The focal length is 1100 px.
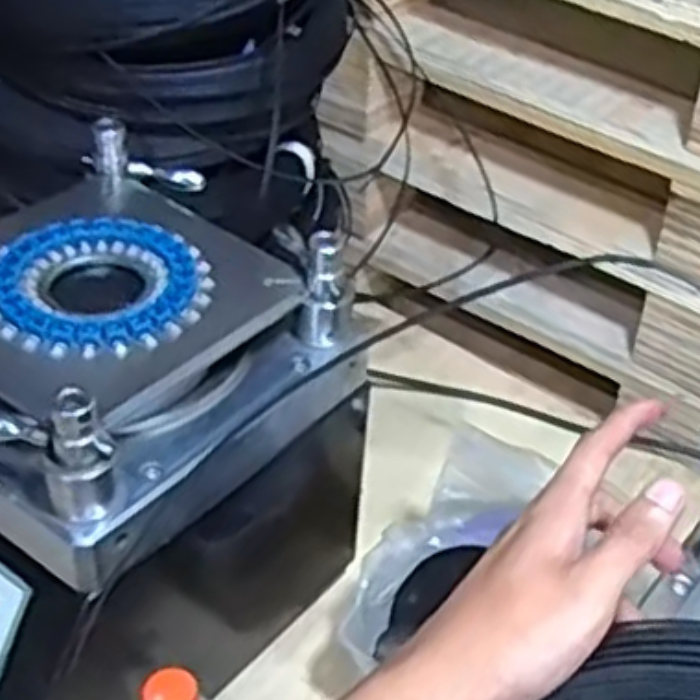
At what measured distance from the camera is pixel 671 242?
3.178 ft

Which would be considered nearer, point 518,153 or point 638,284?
point 638,284

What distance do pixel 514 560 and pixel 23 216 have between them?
0.388 metres

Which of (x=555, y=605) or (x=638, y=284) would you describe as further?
(x=638, y=284)

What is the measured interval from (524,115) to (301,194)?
0.702ft

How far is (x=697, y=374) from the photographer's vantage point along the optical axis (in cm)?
102.6

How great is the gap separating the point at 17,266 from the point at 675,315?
61.8 cm

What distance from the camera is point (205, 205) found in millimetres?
940

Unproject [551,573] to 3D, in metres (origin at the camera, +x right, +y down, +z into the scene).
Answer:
(0.077, 0.084, 0.409)

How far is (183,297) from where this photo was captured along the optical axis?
1.995ft

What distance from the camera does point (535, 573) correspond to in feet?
1.345

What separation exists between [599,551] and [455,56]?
0.721 meters

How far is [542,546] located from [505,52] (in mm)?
721

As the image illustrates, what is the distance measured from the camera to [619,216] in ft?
3.390

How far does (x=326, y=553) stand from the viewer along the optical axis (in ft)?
2.746

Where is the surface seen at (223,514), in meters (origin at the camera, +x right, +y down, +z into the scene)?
(-0.082, 0.111, 0.755)

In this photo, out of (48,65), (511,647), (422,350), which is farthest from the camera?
(422,350)

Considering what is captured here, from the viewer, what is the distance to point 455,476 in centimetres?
73.0

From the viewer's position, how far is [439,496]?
729mm

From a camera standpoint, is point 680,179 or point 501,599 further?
point 680,179

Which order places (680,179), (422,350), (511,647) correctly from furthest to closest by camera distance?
1. (422,350)
2. (680,179)
3. (511,647)

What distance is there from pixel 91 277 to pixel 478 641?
34.2 centimetres

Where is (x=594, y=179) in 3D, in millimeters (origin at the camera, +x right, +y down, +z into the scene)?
(240, -167, 1057)
